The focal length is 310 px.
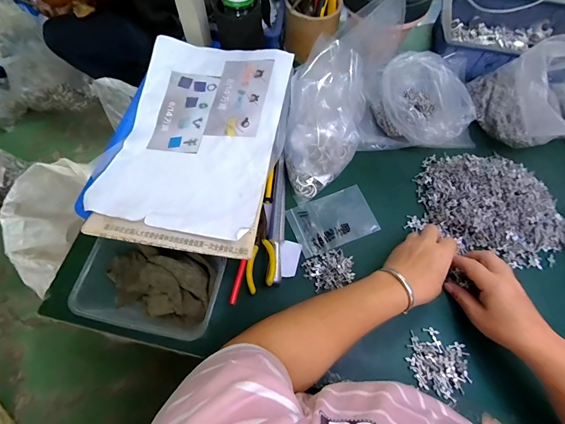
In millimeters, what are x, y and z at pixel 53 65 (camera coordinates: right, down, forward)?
(-990, -633, 1324)

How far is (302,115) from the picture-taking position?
0.425 m

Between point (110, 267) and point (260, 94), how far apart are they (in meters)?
0.304

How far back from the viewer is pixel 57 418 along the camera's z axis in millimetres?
925

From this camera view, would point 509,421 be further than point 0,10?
No

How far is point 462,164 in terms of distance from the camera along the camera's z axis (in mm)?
473

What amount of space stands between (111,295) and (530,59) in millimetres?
651

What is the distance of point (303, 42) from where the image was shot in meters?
0.566

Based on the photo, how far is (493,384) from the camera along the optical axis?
0.369 metres

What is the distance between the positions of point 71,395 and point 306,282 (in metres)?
1.000

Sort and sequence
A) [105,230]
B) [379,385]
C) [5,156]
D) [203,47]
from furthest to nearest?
[5,156] > [203,47] > [105,230] > [379,385]

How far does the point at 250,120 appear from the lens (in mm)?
409

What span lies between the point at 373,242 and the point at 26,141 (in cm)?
161.6

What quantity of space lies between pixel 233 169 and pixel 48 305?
1.020 feet

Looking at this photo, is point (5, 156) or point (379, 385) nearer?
point (379, 385)

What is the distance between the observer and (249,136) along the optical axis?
403 millimetres

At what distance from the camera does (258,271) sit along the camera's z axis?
0.422m

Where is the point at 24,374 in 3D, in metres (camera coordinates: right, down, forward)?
(-0.850, 0.534, 1.010)

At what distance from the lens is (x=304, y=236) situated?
1.483 feet

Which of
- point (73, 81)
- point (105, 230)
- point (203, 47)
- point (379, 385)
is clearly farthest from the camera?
point (73, 81)

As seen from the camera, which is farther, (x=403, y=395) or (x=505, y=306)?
(x=505, y=306)

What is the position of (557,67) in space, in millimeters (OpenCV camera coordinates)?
(409, -215, 456)

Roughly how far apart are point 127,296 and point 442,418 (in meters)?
0.386
